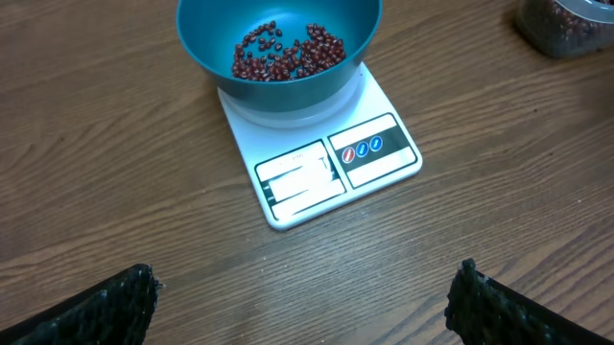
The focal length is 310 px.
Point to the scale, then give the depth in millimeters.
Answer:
(326, 162), 284 millimeters

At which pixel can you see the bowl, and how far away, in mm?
[206,53], 279 mm

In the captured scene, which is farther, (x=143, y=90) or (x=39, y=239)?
(x=143, y=90)

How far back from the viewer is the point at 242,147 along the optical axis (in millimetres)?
291

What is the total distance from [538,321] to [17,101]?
1.613ft

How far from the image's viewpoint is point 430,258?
0.264 m

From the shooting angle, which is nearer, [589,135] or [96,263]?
[96,263]

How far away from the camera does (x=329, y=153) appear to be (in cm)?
28.7

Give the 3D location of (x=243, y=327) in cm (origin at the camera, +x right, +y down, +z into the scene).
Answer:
(-5.2, 12.3, 24.8)

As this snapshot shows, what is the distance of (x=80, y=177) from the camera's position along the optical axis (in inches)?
12.17

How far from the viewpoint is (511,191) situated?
0.286 m

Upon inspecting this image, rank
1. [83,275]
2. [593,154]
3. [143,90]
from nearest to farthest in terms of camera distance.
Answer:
[83,275], [593,154], [143,90]

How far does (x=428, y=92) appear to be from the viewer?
0.335 meters

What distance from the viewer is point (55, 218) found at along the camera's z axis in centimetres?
29.3

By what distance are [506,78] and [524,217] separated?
0.160m

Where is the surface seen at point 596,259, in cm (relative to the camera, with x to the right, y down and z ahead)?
(24.2, 7.2, 25.9)

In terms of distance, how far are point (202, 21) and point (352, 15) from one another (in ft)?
0.450

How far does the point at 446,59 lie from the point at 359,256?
24.7 cm

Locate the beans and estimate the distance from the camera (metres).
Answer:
[288,53], 0.308 metres

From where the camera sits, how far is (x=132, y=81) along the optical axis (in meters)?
0.358
